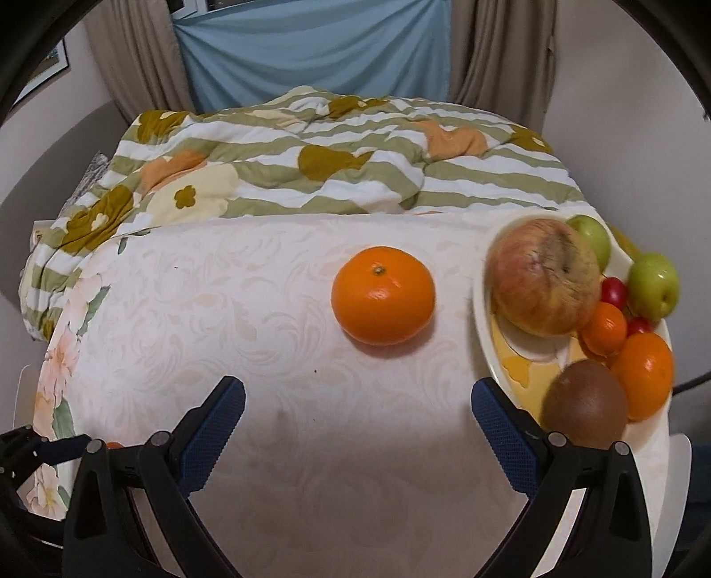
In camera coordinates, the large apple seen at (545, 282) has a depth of 11.1 cm.
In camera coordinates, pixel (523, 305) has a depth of 12.2 cm.
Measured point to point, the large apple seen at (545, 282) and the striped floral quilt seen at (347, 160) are 54.6 cm apart.
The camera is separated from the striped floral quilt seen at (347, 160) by 54.7 cm.
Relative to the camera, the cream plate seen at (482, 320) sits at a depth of 13.1 cm.
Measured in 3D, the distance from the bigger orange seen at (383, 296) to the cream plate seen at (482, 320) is 5.4 cm.
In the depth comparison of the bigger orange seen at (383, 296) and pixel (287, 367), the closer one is the bigger orange seen at (383, 296).
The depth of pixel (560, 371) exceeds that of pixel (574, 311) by 3.1 cm.
